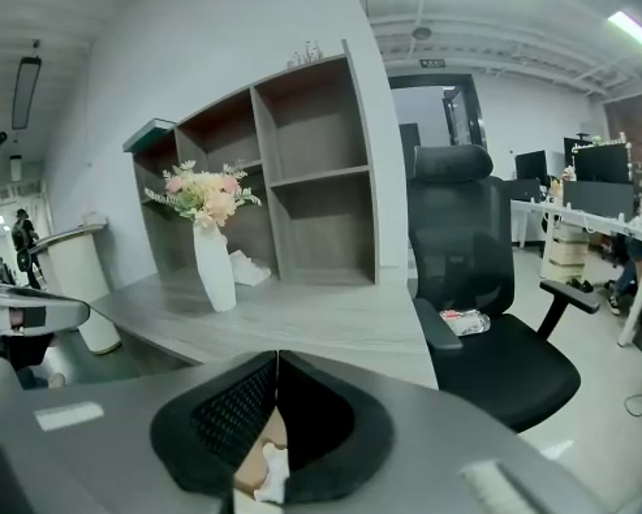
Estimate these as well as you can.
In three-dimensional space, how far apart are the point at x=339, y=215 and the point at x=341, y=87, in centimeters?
37.0 centimeters
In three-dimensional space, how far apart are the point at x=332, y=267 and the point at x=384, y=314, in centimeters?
29.0 centimeters
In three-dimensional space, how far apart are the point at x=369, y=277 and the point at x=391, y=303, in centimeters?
14.0 centimeters
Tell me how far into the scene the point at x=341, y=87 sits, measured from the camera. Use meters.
0.461 meters
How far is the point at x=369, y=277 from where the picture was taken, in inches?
20.9 inches
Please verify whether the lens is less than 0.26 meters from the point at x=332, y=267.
no
